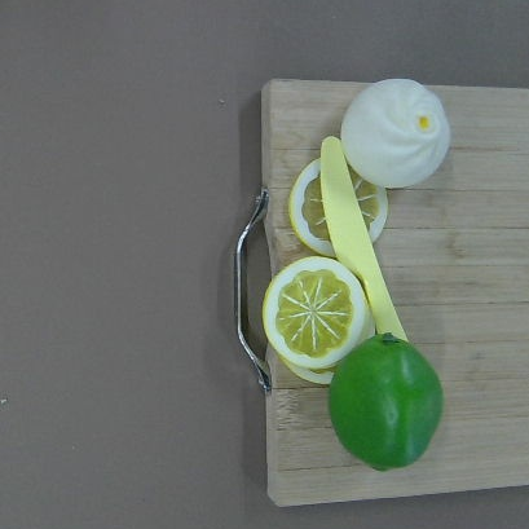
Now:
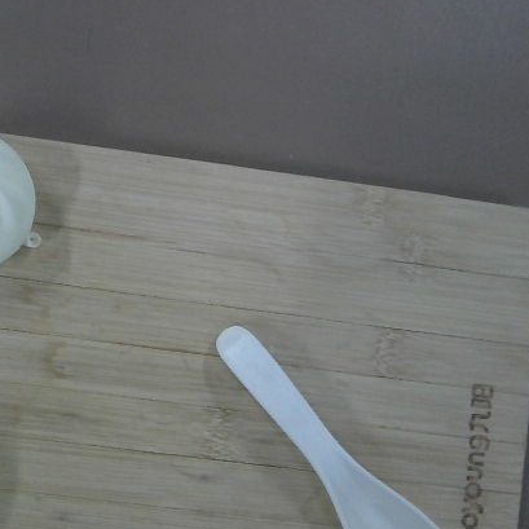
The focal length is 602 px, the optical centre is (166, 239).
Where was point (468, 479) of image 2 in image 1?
out of view
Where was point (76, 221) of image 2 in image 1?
[453, 142]
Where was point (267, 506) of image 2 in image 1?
out of view
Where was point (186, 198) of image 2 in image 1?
[522, 116]
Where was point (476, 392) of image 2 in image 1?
out of view
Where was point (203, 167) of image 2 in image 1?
out of view
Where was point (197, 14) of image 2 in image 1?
out of view
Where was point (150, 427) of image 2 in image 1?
[524, 284]
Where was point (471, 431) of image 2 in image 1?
out of view
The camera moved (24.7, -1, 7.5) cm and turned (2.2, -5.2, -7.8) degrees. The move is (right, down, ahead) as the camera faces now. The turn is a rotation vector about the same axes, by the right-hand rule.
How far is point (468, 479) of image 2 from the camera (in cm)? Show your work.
In image 1: out of view, so can't triangulate
Estimated depth ~ 27.2 cm
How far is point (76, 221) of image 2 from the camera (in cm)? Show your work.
In image 1: (453, 142)
Lens distortion: small
With the camera's turn undone = (453, 142) rotated by (-2.2, 5.2, 7.8) degrees = (531, 207)
Disparity in x = 531 - 76 = 455 px
Pixels from centre = 531 - 166 = 365 px
Depth = (focal length * move right - pixels from centre * move ahead) / disparity = (602 * 24.7 - 365 * 7.5) / 455 = (14869.4 - 2737.5) / 455 = 12131.9 / 455 = 26.7 cm
